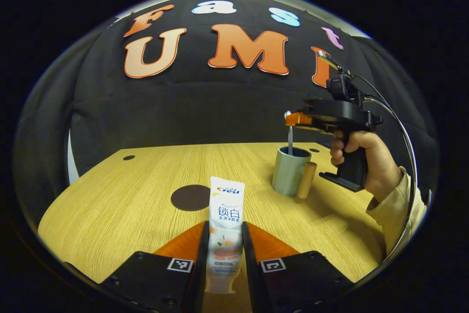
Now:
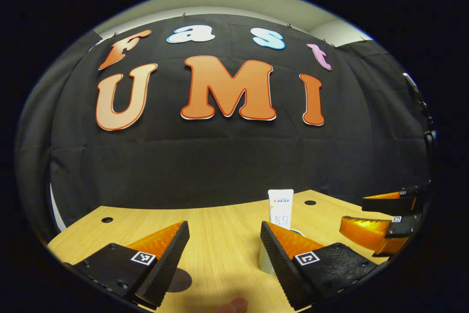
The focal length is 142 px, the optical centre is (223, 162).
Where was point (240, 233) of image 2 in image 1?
[254, 161]
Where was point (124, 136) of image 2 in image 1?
[153, 81]
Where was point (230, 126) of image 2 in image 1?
[249, 75]
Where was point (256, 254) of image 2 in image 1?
[269, 177]
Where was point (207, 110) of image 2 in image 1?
[230, 61]
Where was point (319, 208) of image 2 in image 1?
[322, 155]
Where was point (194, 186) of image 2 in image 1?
[214, 123]
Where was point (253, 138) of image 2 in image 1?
[268, 87]
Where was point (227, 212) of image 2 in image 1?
[242, 148]
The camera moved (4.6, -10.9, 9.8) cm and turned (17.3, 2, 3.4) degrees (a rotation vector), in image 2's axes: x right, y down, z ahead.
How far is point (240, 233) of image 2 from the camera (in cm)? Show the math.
Match in image 1: (254, 161)
Lens distortion: too large to triangulate
Estimated depth: about 38.0 cm
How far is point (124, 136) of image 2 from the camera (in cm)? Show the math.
Match in image 1: (153, 81)
Lens distortion: too large to triangulate
Estimated depth: about 43.6 cm
